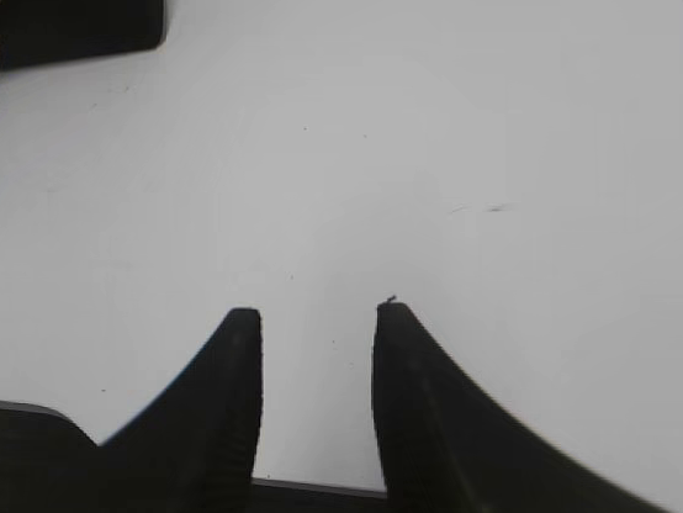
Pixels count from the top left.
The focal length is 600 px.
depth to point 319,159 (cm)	41.3
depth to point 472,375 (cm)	34.2
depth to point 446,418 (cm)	8.1
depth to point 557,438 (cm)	32.7
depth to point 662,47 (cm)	48.1
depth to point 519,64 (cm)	46.5
